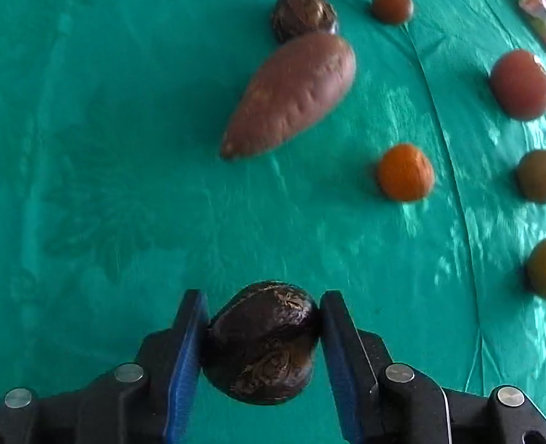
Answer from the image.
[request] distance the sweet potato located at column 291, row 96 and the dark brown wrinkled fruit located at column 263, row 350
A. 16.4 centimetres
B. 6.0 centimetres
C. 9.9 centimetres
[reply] C. 9.9 centimetres
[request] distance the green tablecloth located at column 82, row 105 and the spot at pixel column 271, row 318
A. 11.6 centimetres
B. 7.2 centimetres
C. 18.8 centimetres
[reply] A. 11.6 centimetres
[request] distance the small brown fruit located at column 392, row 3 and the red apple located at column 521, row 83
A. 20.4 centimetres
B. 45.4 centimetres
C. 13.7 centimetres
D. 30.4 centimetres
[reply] C. 13.7 centimetres
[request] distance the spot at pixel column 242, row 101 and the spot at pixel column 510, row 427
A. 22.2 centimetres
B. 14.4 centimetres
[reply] B. 14.4 centimetres
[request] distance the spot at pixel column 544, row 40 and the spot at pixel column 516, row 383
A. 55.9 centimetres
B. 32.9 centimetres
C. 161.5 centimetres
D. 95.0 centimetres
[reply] A. 55.9 centimetres
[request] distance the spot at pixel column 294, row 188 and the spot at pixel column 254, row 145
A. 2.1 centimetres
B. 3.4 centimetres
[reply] B. 3.4 centimetres
